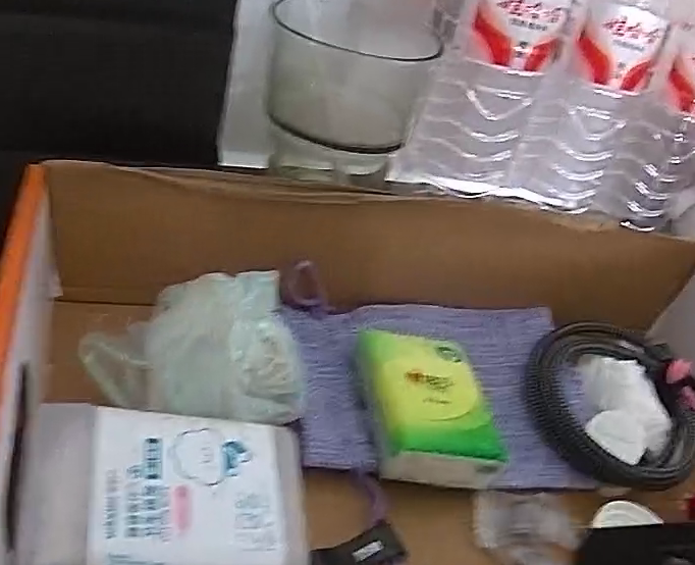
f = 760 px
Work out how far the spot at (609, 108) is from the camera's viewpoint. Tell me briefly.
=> 0.406 m.
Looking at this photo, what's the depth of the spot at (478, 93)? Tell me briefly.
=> Estimated at 0.389 m.
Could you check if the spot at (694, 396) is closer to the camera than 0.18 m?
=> No
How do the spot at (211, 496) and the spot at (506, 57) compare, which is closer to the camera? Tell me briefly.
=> Looks like the spot at (211, 496).
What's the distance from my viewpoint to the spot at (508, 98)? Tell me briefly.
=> 0.392 m.
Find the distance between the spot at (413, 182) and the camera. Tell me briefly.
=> Roughly 0.420 m from the viewpoint.
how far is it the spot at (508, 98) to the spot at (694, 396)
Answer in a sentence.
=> It's about 0.175 m.
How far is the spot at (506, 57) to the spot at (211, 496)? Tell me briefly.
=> roughly 0.269 m
